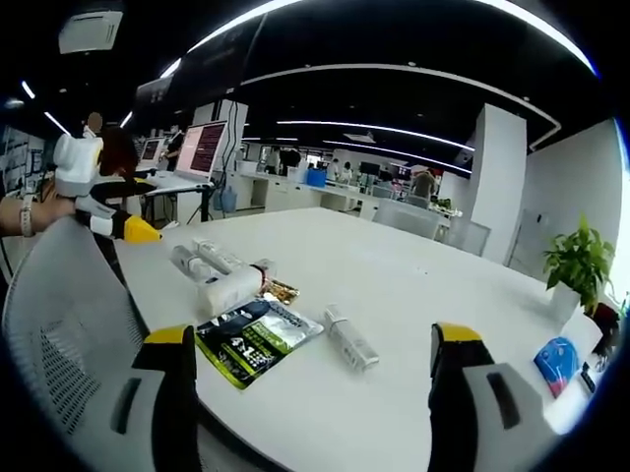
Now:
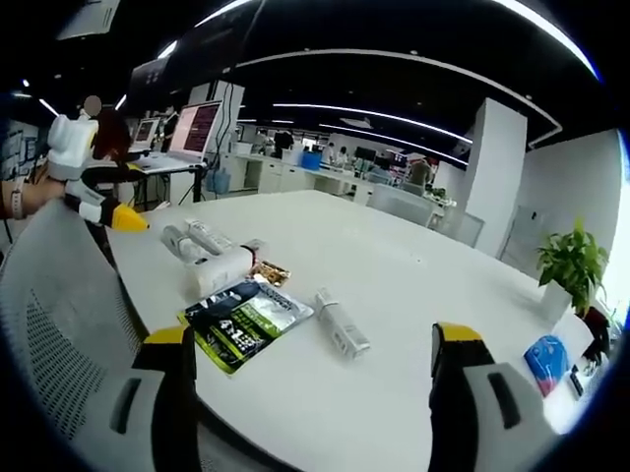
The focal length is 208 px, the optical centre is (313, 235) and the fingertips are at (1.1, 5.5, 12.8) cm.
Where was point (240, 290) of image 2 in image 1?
[251, 309]
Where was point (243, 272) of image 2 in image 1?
[253, 291]
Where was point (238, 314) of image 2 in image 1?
[249, 331]
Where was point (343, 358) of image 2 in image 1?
[352, 372]
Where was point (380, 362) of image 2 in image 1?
[389, 374]
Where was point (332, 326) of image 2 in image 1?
[341, 342]
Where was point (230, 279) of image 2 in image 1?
[241, 298]
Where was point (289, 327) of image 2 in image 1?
[300, 344]
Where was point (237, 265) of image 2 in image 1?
[247, 284]
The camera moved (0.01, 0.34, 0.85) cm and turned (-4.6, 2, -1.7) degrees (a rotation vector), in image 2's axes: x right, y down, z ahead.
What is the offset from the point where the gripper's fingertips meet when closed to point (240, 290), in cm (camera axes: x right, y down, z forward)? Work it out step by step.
Same point in image 1: (251, 309)
Lens distortion: small
Corrected for the turn = (251, 309) rotated by (4.6, -2, 1.7) degrees = (243, 289)
Disparity in x = 243 - 240 = 3 px, too small to triangulate
Depth ≈ 29.3 cm
Right of the camera ≈ -10.9 cm
Down from the camera ≈ 8.4 cm
Offset = (right, down, depth) - fingertips = (-10.9, 8.4, 29.3) - (1.1, 5.5, 12.8) = (-12.0, 2.9, 16.5) cm
Is that point where the fingertips would close? no
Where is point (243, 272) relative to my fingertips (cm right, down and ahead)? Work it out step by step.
Same point in image 1: (253, 291)
Lens distortion: small
Corrected for the turn = (253, 291) rotated by (4.6, -2, 1.7) degrees = (245, 272)
Disparity in x = 245 - 243 = 2 px, too small to triangulate
Depth ≈ 32.6 cm
Right of the camera ≈ -11.5 cm
Down from the camera ≈ 6.2 cm
Offset = (right, down, depth) - fingertips = (-11.5, 6.2, 32.6) - (1.1, 5.5, 12.8) = (-12.6, 0.7, 19.8) cm
Is that point where the fingertips would close? no
